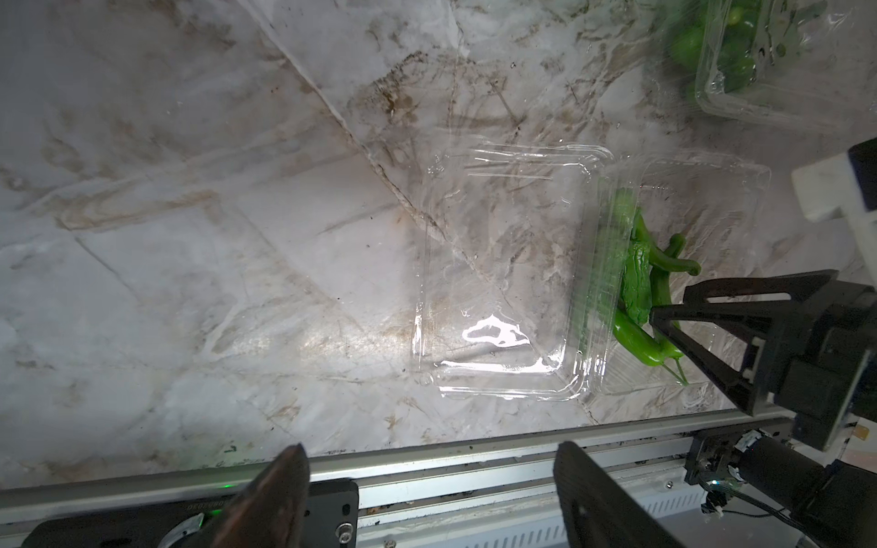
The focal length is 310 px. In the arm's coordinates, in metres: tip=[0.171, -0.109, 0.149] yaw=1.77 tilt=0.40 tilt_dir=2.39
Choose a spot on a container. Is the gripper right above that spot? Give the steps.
Container: at (525, 236)
Where the gripper would land: (370, 310)
Error right in the picture ≈ 0.126 m
Error up in the picture ≈ 0.047 m
Picture right, in the arm's axes = (cos(yaw), sin(yaw)) = (cos(1.77), sin(1.77)) = (-0.198, 0.980)
Picture up, in the arm's axes = (-sin(yaw), cos(yaw)) = (-0.980, -0.198)
Move = error right × picture right + error up × picture up = 0.126 × (-0.198, 0.980) + 0.047 × (-0.980, -0.198) = (-0.071, 0.114) m
Target = tip + move = (0.171, -0.109) + (-0.071, 0.114) = (0.100, 0.005) m
Length of the move = √((-0.071)² + 0.114²) = 0.134 m
Lined up (within 0.02 m)? 0.134 ≥ 0.02, so no
